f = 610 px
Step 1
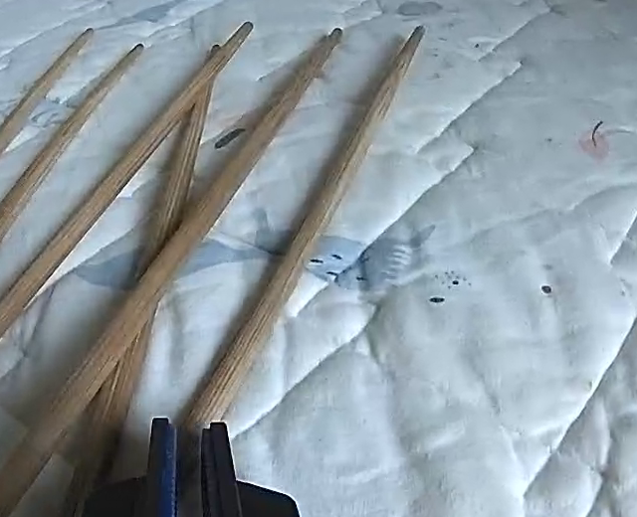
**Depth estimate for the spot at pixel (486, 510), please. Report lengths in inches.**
4.7 inches

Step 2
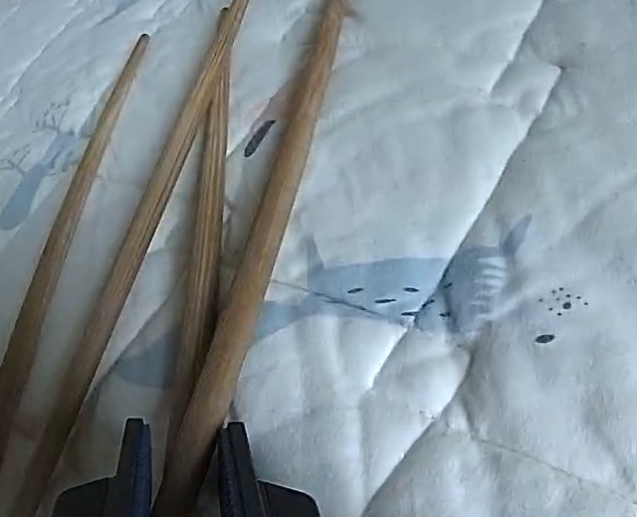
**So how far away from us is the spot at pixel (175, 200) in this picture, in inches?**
6.7 inches

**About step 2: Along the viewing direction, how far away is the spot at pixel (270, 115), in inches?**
6.8 inches

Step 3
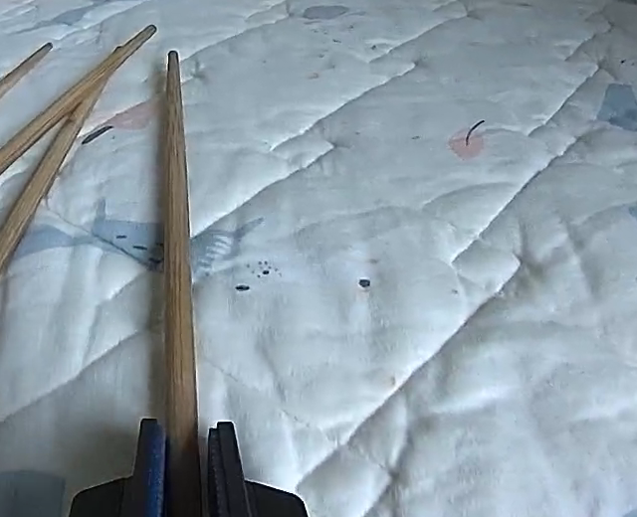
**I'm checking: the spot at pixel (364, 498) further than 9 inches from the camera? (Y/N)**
N

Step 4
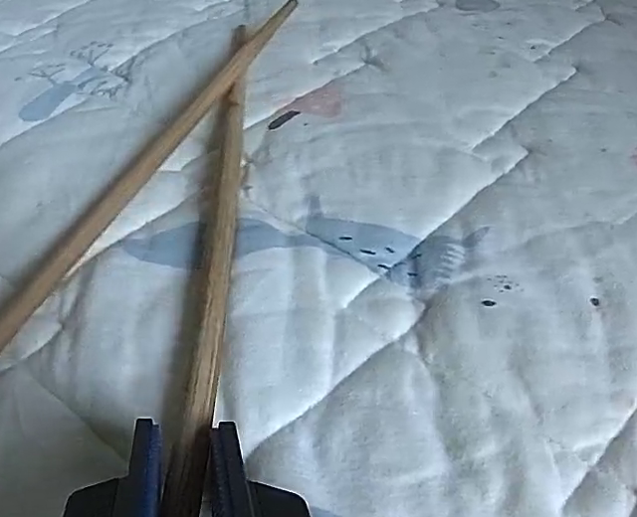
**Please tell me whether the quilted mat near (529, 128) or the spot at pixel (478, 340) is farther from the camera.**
the quilted mat near (529, 128)

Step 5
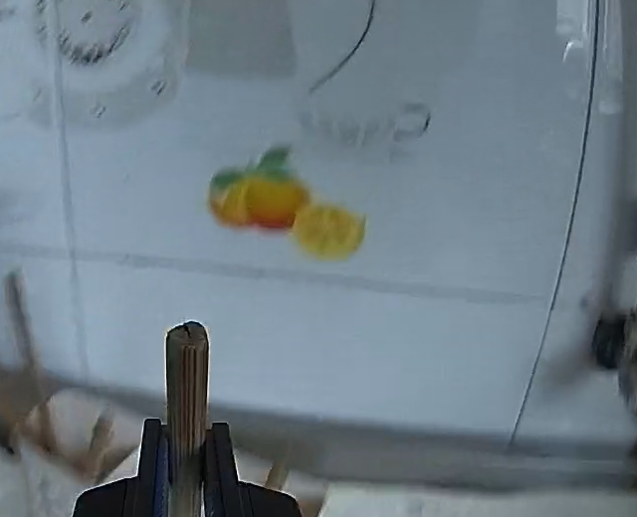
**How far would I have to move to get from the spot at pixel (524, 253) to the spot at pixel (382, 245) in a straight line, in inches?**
3.6 inches

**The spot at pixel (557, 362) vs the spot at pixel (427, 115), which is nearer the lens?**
the spot at pixel (427, 115)

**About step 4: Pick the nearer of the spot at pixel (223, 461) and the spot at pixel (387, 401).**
the spot at pixel (223, 461)

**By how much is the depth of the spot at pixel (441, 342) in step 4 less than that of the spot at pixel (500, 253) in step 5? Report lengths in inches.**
9.1 inches

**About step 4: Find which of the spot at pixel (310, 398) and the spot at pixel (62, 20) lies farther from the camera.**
the spot at pixel (62, 20)

